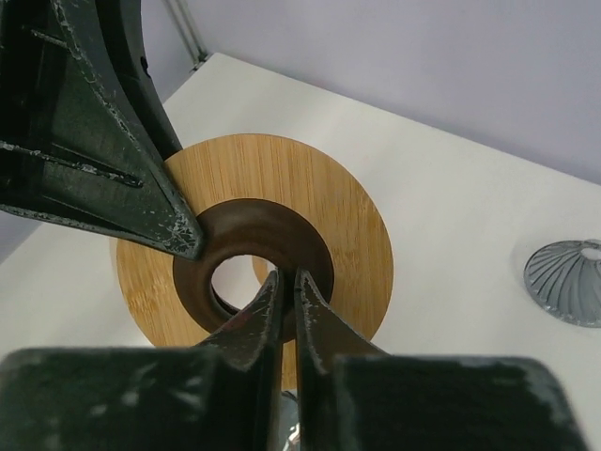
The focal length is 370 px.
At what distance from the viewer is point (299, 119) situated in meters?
0.658

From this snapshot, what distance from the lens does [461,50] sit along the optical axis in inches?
18.86

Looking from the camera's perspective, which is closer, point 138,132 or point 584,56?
point 138,132

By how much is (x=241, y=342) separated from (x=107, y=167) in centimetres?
9.4

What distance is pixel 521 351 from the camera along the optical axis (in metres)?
0.426

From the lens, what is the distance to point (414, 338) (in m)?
0.451

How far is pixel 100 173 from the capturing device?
0.441 feet

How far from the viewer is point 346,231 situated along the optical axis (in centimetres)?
15.1

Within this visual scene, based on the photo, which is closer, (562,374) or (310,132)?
(562,374)

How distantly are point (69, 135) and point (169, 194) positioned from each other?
1.57 inches

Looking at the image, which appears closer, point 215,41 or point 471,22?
point 471,22

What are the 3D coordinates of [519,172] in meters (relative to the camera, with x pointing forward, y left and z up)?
(0.538, -0.324, 0.083)

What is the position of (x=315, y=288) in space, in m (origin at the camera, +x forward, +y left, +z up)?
(0.120, -0.005, -0.020)

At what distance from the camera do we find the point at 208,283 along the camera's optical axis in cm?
15.3

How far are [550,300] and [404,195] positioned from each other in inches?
9.01

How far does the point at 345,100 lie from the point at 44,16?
0.593m

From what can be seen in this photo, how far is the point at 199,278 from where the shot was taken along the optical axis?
0.152 metres
